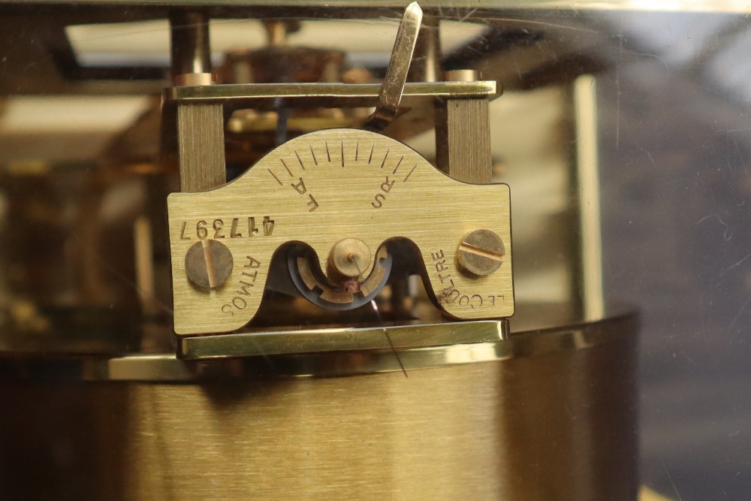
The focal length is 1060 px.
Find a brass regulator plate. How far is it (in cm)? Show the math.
Location: (333, 213)
Opposite edges: (170, 237), (507, 213)
Size in pixels = sqrt((507 - 170)^2 + (237 - 213)^2) = 338 px
Physical size: about 2.8 cm
Distance from the camera = focal length * physical size / size in pixels = 1060 * 2.8 / 338 = 8.8 cm
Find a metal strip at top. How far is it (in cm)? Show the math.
Location: (329, 94)
Opposite edges: (164, 96), (500, 92)
Size in pixels = sqrt((500 - 164)^2 + (96 - 92)^2) = 336 px
Physical size: about 2.9 cm
Distance from the camera = focal length * physical size / size in pixels = 1060 * 2.9 / 336 = 9.1 cm
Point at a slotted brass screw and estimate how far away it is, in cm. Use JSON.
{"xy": [208, 264], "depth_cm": 8.6}
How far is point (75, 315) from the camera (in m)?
0.101
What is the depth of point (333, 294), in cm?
9.0
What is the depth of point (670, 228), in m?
0.108
